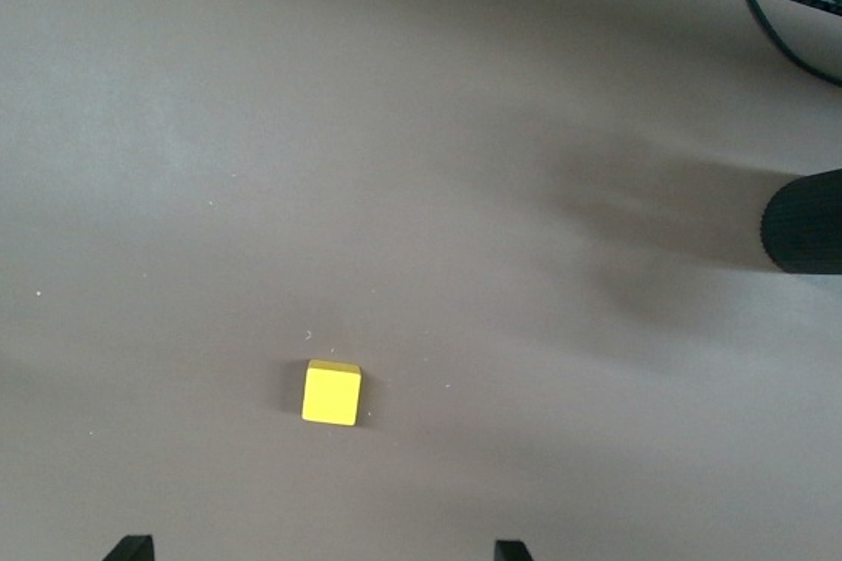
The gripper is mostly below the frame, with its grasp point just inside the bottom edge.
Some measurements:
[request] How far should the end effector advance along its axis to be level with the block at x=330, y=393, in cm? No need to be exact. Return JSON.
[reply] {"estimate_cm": 38}
